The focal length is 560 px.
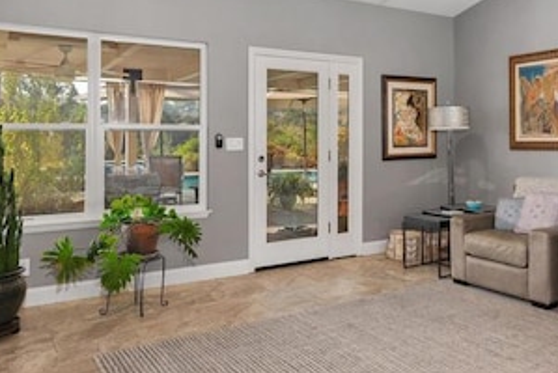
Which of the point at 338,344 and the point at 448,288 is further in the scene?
the point at 448,288

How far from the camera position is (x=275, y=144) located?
535cm

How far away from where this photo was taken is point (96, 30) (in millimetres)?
4591

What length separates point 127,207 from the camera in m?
4.34

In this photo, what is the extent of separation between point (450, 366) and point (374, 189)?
2.90 m

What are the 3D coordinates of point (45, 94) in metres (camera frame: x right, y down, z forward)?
(-1.72, -0.72, 4.55)

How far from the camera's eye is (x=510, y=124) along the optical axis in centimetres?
537

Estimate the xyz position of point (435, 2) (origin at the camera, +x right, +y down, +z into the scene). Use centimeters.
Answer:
(165, -195, 564)

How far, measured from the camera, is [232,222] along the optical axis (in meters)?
5.19

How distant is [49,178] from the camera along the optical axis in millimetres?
4594

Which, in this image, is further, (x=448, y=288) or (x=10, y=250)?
(x=448, y=288)

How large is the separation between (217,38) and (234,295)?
2.18 metres

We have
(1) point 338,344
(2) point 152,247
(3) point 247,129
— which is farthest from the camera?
(3) point 247,129

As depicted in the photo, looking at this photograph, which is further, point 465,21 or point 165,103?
point 465,21

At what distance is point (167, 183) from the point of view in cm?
496

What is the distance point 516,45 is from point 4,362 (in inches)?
189

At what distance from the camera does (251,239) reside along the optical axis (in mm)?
5288

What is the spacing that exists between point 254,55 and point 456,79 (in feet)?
7.99

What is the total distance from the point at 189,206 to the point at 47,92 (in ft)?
4.59

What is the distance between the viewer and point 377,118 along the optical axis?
575cm

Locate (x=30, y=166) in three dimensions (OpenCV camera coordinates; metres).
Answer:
(-1.79, -0.17, 4.54)

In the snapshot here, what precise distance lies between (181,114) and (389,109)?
2.14 metres

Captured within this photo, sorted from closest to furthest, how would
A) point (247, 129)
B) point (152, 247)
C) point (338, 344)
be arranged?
1. point (338, 344)
2. point (152, 247)
3. point (247, 129)
